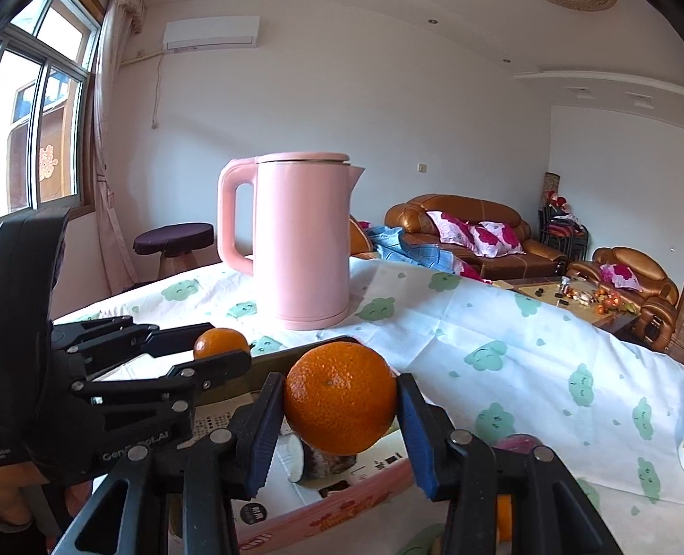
[request] How far off is the surface at (372, 117) from whoever took this picture?
(A) 591.5 centimeters
(B) 242.5 centimeters
(C) 378.8 centimeters
(D) 923.7 centimeters
[reply] B
[request] distance camera the surface at (330, 487)
(A) 16.9 centimeters
(B) 36.6 centimeters
[reply] A
[request] depth of the surface at (269, 106)
(A) 116.9 centimeters
(B) 65.6 centimeters
(C) 208.5 centimeters
(D) 36.8 centimeters
[reply] C
[request] does the surface at (461, 519) sit further than 3 centimeters away from the lens
(A) Yes
(B) No
[reply] A
[request] I want to know how far the surface at (233, 389) is from the camera.
(A) 45.2 centimeters
(B) 24.8 centimeters
(C) 82.4 centimeters
[reply] B
[request] Is the surface at (354, 245) at less than 200 centimeters from the camera?
(A) Yes
(B) No
[reply] A
